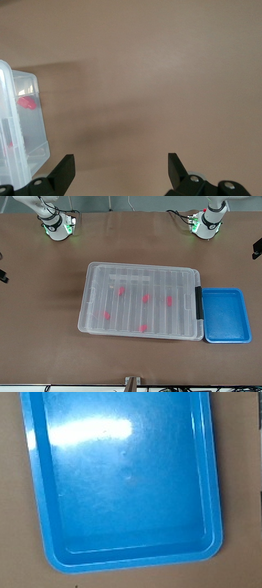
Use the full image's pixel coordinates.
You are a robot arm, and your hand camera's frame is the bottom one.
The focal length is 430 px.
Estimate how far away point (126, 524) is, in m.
0.651
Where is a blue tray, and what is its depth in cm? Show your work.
Position in the image: (122, 450)
Edge pixels: (29, 459), (213, 440)
Apparent span = √((213 − 29)² + (459 − 440)²) = 185 px
Actual span ≈ 26.5 cm
Depth = focal length × actual span / apparent span = 430 × 26.5 / 185 = 61.6 cm
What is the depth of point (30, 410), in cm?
60.4
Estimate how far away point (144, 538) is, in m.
0.654
